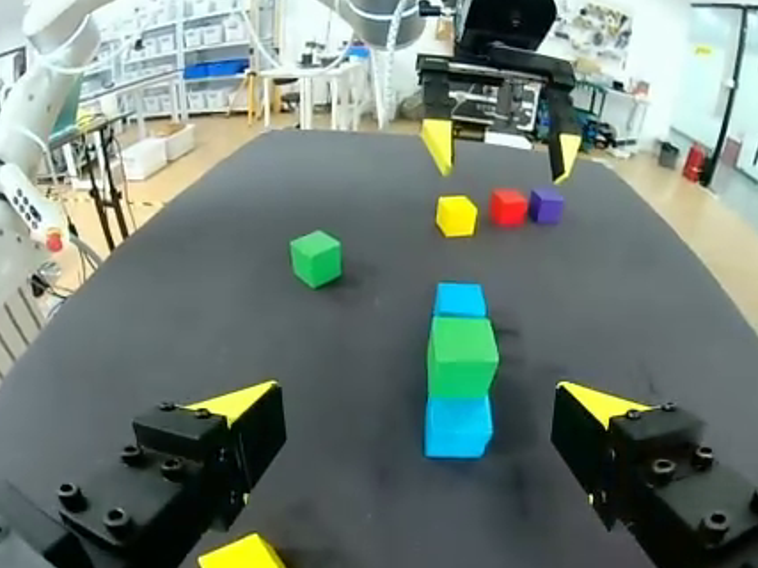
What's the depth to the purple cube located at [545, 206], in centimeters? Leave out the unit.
41.7
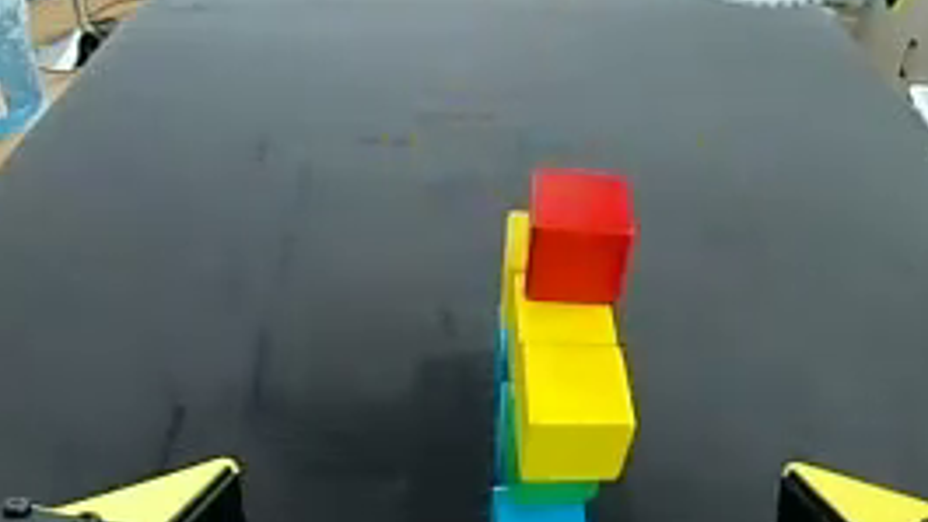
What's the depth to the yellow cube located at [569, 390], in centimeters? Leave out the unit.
20.6
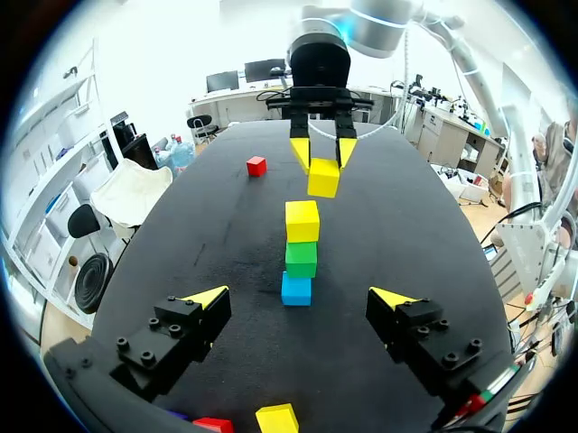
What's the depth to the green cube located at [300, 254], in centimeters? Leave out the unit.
18.5
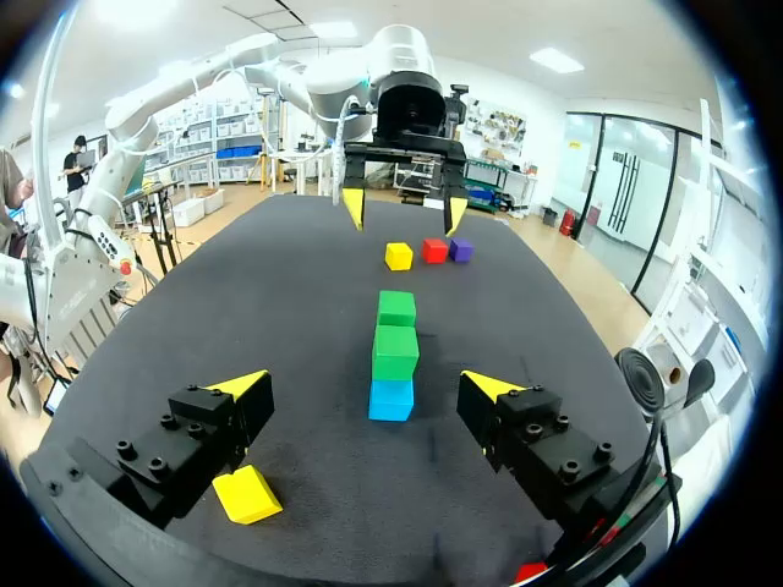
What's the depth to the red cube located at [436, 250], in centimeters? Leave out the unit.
40.1
